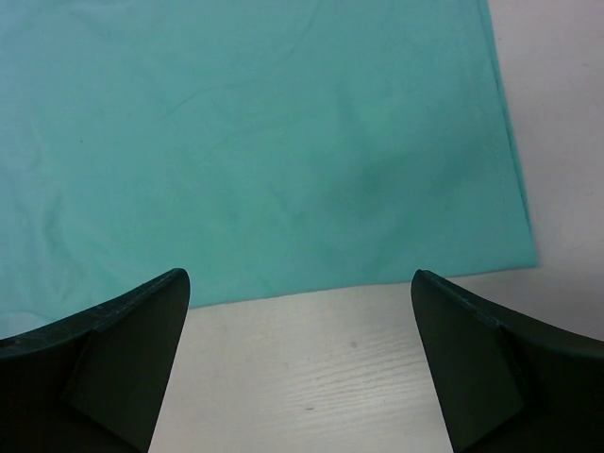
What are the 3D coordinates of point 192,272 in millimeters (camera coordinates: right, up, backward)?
(-86, -38, -299)

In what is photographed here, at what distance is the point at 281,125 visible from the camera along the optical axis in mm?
276

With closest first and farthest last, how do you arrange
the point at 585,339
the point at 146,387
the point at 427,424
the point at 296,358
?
the point at 585,339 < the point at 146,387 < the point at 427,424 < the point at 296,358

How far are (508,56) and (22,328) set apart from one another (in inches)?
19.03

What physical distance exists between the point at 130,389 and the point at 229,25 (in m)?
0.286

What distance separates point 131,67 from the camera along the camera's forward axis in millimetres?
336

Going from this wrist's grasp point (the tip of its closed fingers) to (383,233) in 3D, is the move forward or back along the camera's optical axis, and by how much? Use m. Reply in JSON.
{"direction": "forward", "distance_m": 0.094}

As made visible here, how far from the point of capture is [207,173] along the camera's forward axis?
0.979ft

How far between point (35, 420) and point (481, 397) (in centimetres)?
9.5

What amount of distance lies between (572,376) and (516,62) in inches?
8.62

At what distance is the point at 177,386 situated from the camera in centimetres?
29.9

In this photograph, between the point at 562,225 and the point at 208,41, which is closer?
the point at 562,225

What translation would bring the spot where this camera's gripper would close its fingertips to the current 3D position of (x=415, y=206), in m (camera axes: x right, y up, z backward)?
(0.077, 0.031, -0.088)

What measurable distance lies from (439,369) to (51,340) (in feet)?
0.352

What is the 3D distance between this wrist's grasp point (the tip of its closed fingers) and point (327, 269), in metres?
0.110

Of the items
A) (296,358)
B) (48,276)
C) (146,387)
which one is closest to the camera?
(146,387)

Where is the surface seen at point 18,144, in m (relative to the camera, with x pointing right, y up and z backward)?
(-0.302, 0.086, -0.394)

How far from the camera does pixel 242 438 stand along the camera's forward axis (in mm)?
275

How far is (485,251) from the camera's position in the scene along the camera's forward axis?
22.0 cm

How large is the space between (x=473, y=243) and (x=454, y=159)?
54 millimetres

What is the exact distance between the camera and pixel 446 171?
0.758ft

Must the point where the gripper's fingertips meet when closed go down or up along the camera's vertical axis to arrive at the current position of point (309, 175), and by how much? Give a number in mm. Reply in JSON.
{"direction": "up", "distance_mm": 54}

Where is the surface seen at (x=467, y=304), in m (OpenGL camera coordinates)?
(0.045, -0.021, -0.100)

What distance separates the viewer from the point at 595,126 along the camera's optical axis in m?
0.203

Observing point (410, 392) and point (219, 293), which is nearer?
point (410, 392)

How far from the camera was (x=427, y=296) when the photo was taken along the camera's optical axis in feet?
0.420
